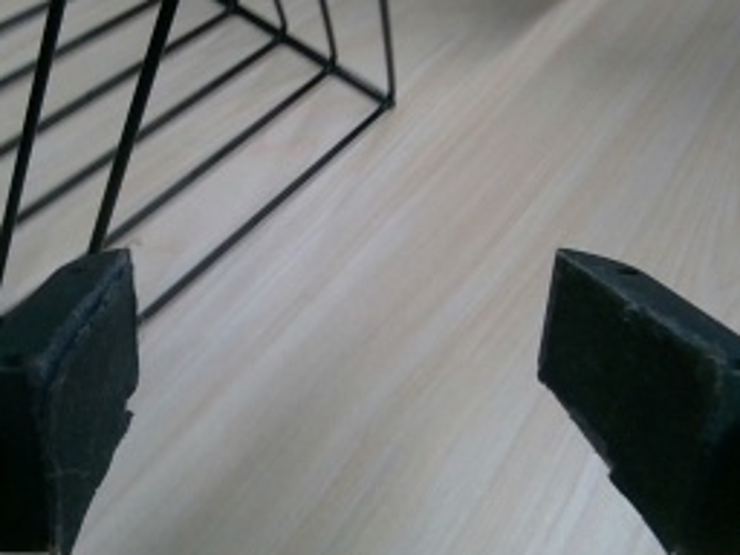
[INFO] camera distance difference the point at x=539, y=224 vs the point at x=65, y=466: 0.208 metres.
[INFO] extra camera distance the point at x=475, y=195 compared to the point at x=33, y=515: 0.211 metres.
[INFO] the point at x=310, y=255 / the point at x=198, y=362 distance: 0.061 metres.
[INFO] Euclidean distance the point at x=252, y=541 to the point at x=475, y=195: 0.165 metres.
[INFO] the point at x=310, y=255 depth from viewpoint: 0.241 metres.
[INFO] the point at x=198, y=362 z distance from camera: 0.209 metres.
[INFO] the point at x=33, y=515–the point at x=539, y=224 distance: 0.240 metres.
